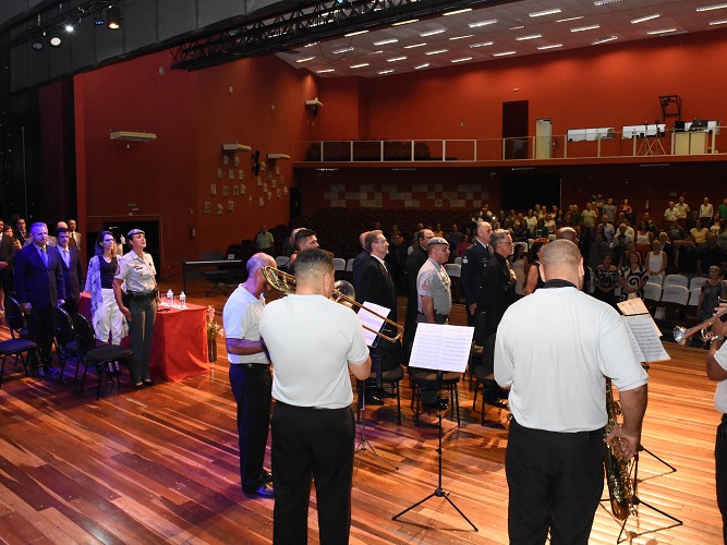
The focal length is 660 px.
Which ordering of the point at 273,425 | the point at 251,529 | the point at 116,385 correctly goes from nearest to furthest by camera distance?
the point at 273,425, the point at 251,529, the point at 116,385

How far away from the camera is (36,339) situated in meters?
7.14

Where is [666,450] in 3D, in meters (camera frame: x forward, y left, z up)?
(4.81, -2.23, -1.31)

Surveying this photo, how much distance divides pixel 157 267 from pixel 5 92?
4.65 meters

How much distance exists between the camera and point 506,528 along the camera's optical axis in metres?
3.68

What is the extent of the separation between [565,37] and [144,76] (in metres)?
11.9

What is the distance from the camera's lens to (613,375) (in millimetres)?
2343

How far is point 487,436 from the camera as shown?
5.14m

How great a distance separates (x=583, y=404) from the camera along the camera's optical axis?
239 cm

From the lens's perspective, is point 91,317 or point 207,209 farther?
point 207,209

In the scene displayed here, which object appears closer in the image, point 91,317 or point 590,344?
point 590,344

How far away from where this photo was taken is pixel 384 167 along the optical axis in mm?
21147

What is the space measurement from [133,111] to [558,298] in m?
14.0

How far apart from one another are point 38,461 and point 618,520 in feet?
12.7

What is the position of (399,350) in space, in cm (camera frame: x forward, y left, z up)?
(553, -30, -65)

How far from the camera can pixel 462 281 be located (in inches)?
250

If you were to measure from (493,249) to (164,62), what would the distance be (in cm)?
1162

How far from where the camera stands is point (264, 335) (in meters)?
2.75

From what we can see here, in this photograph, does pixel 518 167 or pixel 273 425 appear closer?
pixel 273 425

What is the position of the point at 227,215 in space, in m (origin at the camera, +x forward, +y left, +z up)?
(17.53, 3.61, 1.52)

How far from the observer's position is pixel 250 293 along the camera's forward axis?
3807 millimetres

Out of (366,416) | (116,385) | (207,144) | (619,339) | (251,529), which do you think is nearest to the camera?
(619,339)

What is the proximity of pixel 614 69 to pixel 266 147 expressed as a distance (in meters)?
10.8
